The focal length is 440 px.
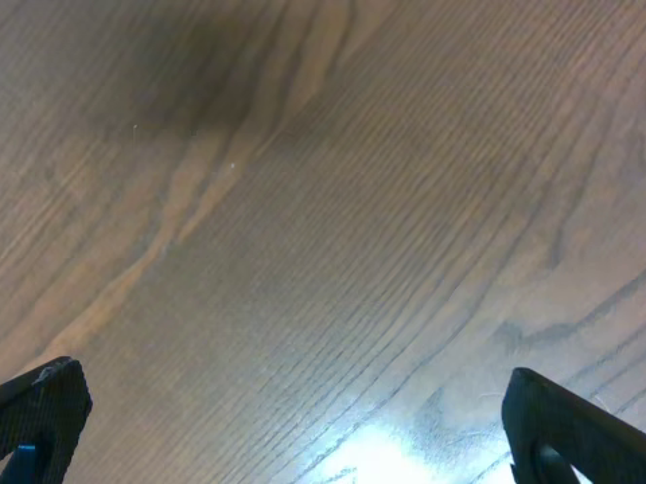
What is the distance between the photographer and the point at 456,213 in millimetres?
274

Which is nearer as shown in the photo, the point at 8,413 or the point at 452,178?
the point at 8,413

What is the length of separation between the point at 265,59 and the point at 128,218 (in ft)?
0.449

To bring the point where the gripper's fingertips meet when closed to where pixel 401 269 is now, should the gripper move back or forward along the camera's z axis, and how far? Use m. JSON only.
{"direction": "forward", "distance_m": 0.180}

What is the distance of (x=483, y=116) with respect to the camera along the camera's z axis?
274 mm

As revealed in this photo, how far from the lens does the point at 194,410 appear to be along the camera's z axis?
0.908 ft

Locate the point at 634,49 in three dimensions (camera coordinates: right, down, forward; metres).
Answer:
(0.185, -0.115, 0.273)

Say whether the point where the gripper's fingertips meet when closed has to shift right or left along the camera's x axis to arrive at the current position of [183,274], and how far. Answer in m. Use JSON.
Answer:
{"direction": "left", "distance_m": 0.083}

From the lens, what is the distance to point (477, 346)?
27.3cm

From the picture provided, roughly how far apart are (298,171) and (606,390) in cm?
22.7

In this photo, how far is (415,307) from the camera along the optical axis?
27.4 cm

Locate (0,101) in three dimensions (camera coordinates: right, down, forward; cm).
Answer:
(-22.3, -9.7, 28.2)

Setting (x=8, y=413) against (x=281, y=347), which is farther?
(x=281, y=347)

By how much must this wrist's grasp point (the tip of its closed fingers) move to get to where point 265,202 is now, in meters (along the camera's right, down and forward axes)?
(-0.029, -0.060, 0.182)

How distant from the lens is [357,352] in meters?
0.275

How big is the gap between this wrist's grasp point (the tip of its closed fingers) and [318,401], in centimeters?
19.2

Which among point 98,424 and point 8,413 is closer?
point 8,413

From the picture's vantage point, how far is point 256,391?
27.6 centimetres

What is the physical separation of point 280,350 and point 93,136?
0.188 m

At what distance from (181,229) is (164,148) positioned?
0.054m

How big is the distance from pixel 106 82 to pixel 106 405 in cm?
21.6

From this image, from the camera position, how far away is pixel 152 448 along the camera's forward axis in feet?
0.910

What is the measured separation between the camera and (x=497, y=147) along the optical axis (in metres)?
0.274

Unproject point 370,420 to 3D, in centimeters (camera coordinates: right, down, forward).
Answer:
(2.9, 11.1, 27.4)
